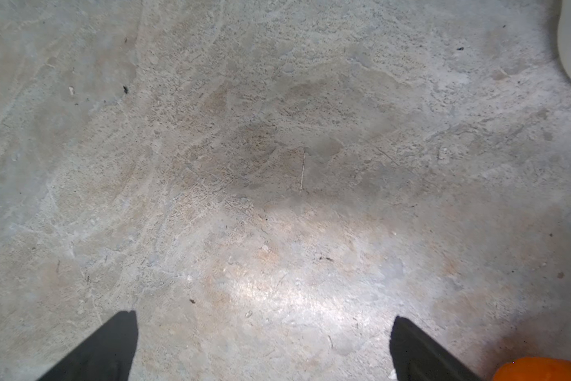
(1) If I wanted my jaws lined up with the orange at column 532, row 376, how far would I slide sideways?
Solution: 15.0 cm right
(2) In the gripper's own coordinates, how far up or down is the orange at column 532, row 376 from its approach axis?
Solution: 8.1 cm down
(3) how far do I still have to push forward to be even with the orange at column 532, row 376
Solution: ~2.5 cm
